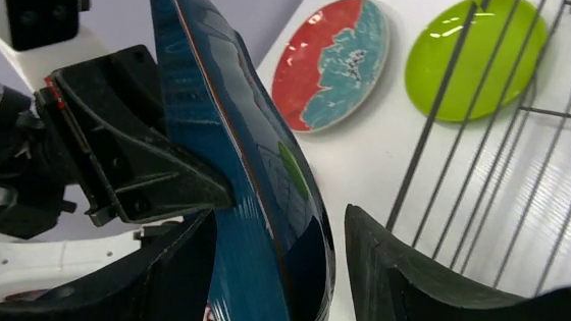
Looking at the image, how far left or right of the fingertips is the lime green plate seen at [431, 51]?
=> 17.0 centimetres to the right.
Along the approach direction, how far must the gripper still advance to reach the lime green plate seen at [431, 51]?
=> Approx. 32.6 centimetres.
